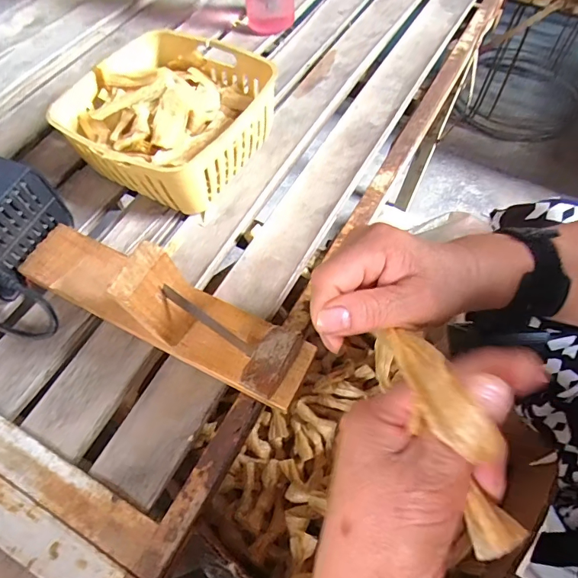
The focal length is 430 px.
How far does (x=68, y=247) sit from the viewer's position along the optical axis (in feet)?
1.32

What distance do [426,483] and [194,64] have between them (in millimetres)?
484

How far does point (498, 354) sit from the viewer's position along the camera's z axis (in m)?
0.20

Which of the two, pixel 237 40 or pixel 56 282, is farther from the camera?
pixel 237 40

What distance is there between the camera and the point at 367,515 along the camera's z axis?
180mm

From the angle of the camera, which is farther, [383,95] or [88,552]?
[383,95]

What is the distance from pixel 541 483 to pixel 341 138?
0.41 metres

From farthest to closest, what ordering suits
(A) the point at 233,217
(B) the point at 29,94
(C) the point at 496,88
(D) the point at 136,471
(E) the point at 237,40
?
(C) the point at 496,88 > (E) the point at 237,40 > (B) the point at 29,94 > (A) the point at 233,217 > (D) the point at 136,471

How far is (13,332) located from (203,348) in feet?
0.59

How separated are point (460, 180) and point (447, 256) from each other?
0.87 m

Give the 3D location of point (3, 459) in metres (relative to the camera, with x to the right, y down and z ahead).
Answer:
(-0.226, 0.135, 0.338)

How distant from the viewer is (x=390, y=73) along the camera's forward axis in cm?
56.3

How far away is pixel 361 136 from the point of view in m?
0.50

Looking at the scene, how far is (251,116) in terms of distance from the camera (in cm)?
42.4

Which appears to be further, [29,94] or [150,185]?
[29,94]

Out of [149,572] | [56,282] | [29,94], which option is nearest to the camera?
[149,572]

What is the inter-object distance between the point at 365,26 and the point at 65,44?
1.334 ft

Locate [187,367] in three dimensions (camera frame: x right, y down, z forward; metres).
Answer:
(-0.087, 0.068, 0.370)

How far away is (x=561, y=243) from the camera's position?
0.910 feet

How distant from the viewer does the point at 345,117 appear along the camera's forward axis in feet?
1.68

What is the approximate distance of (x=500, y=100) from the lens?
117.5 cm

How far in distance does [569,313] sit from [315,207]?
24.9cm

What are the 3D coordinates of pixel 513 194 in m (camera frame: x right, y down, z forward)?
(0.537, -0.225, 1.024)
